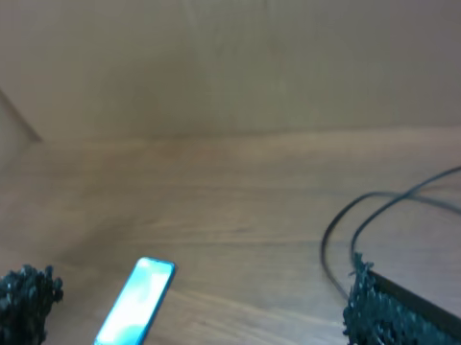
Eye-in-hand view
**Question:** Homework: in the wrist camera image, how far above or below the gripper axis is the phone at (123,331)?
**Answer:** Down 33.4cm

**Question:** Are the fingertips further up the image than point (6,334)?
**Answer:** Yes

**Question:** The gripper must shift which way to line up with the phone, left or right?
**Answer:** Left

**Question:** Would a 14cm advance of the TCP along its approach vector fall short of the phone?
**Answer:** Yes

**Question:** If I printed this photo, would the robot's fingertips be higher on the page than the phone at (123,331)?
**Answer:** Yes

